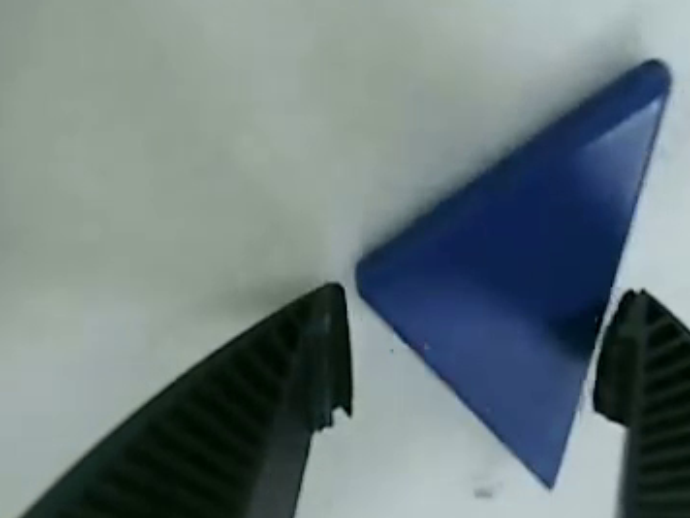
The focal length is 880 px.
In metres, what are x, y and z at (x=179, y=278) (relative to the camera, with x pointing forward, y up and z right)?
(0.148, -0.003, -0.027)

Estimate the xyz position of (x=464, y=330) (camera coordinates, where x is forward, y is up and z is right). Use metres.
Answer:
(0.149, -0.012, 0.020)

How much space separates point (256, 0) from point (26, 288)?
0.061m

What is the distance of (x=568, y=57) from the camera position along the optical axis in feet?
0.439

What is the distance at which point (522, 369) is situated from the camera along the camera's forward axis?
154 millimetres

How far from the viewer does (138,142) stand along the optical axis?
13.5 cm

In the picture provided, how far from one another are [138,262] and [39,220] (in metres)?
0.017

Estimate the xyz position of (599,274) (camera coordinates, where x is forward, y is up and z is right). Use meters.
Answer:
(0.141, -0.003, 0.041)

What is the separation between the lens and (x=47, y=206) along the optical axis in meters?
0.139

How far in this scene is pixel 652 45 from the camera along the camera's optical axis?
5.29 inches

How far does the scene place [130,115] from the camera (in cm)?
13.3

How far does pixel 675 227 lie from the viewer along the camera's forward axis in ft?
0.502

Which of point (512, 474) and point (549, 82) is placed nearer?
point (549, 82)

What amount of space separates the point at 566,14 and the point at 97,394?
0.101 m

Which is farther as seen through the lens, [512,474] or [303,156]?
[512,474]

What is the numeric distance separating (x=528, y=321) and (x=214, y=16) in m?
0.070

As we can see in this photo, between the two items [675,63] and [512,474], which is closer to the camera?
[675,63]

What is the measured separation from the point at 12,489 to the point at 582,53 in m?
0.126

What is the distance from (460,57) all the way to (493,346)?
1.96 inches

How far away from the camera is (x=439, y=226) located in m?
0.140

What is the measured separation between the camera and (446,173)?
141 millimetres
